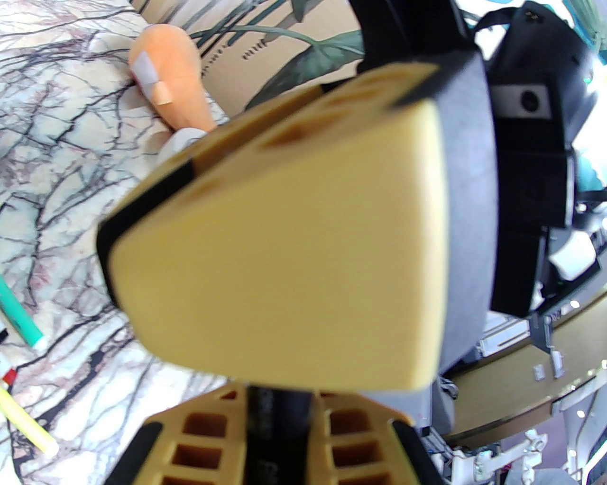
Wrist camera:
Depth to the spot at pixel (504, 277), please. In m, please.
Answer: 0.07 m
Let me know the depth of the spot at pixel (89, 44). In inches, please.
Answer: 13 in
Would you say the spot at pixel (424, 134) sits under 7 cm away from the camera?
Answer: yes
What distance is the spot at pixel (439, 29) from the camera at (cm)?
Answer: 7 cm
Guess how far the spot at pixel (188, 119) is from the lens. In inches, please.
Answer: 15 in
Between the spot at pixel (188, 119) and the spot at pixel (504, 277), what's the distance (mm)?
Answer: 397 mm
